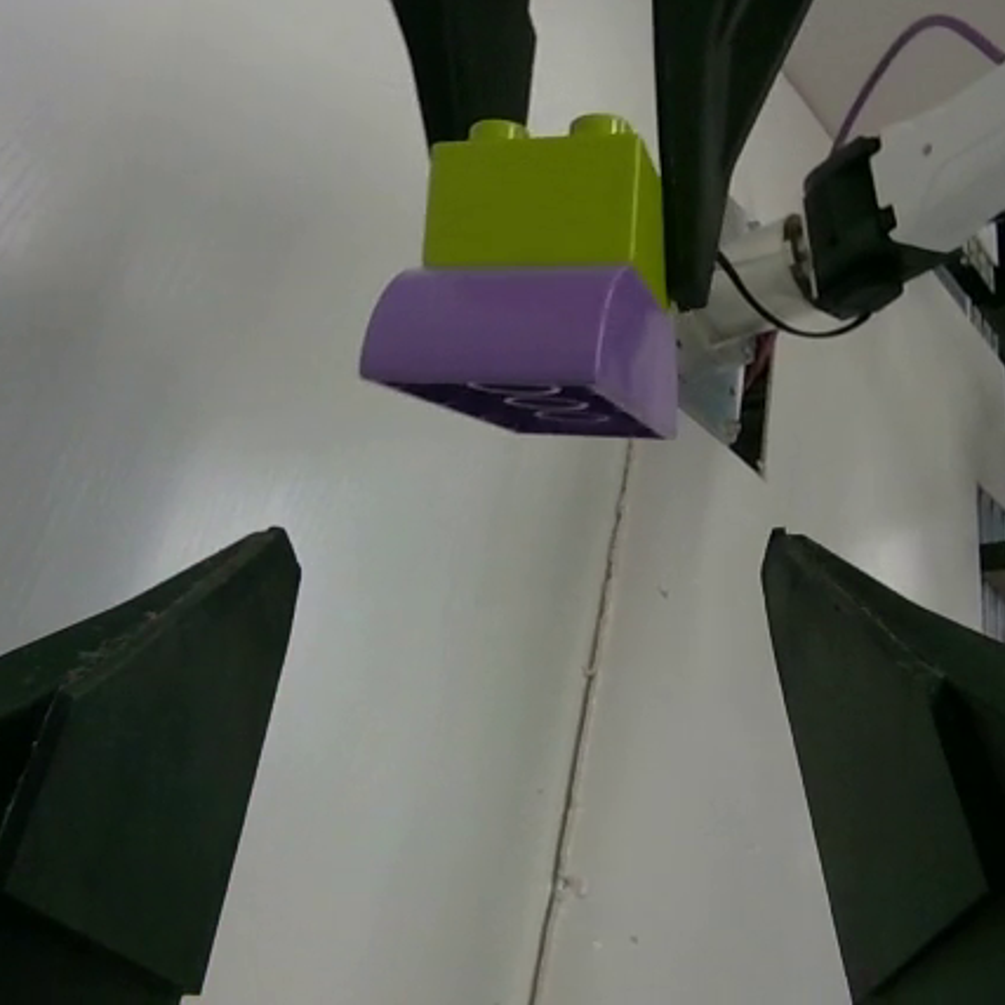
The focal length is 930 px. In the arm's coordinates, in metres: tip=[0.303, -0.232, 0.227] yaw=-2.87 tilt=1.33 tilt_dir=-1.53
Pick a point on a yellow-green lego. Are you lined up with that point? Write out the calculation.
Yellow-green lego: at (518, 198)
Where the gripper would land if lowered vertically: (77, 682)
Error right in the picture ≈ -0.024 m, after correcting for the viewing angle (in raw pixels, the point is right of the landing spot)
Error up in the picture ≈ 0.044 m
Picture right, in the arm's axes = (cos(yaw), sin(yaw)) = (cos(-2.87), sin(-2.87)) = (-0.963, -0.268)
Picture up, in the arm's axes = (-sin(yaw), cos(yaw)) = (0.268, -0.963)
Move = error right × picture right + error up × picture up = -0.024 × (-0.963, -0.268) + 0.044 × (0.268, -0.963) = (0.035, -0.036) m
Goal = tip + move = (0.303, -0.232) + (0.035, -0.036) = (0.338, -0.268) m
Distance to move = √(0.035² + (-0.036)²) = 0.050 m
Lined up (within 0.02 m)? 0.050 ≥ 0.02, so no
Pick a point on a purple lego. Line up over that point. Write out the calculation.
Purple lego: at (566, 351)
Where the gripper would land if lowered vertically: (77, 682)
Error right in the picture ≈ -0.026 m, after correcting for the viewing angle (in raw pixels, the point is right of the landing spot)
Error up in the picture ≈ 0.014 m
Picture right, in the arm's axes = (cos(yaw), sin(yaw)) = (cos(-2.87), sin(-2.87)) = (-0.963, -0.268)
Picture up, in the arm's axes = (-sin(yaw), cos(yaw)) = (0.268, -0.963)
Move = error right × picture right + error up × picture up = -0.026 × (-0.963, -0.268) + 0.014 × (0.268, -0.963) = (0.029, -0.007) m
Goal = tip + move = (0.303, -0.232) + (0.029, -0.007) = (0.332, -0.239) m
Distance to move = √(0.029² + (-0.007)²) = 0.030 m
Lined up to begin with (within 0.02 m)? 0.030 ≥ 0.02, so no
